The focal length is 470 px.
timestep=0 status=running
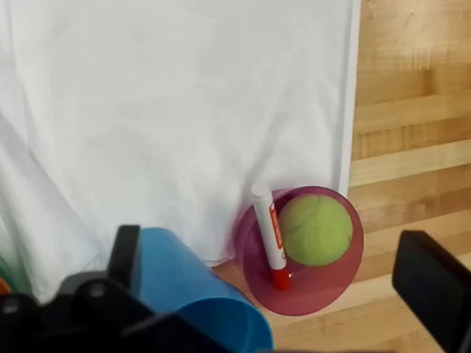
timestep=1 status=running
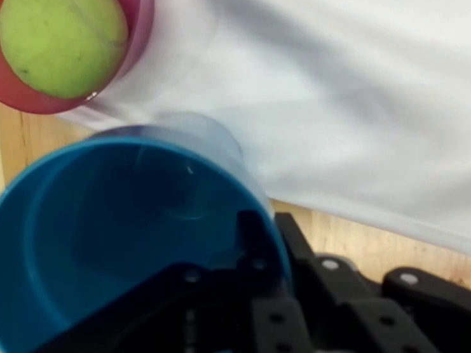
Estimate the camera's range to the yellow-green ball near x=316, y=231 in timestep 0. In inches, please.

roughly 16.3 inches

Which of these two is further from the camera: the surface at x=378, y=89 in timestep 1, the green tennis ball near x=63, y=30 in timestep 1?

the surface at x=378, y=89 in timestep 1

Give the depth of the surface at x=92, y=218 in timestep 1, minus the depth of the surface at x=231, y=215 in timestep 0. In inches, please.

-9.3 inches

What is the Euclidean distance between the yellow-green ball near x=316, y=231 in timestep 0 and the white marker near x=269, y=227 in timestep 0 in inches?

roughly 1.7 inches

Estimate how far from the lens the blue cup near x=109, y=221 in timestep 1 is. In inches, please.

roughly 8.2 inches

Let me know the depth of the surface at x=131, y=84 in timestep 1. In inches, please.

roughly 10.7 inches

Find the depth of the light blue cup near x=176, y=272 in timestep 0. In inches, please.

roughly 12.7 inches

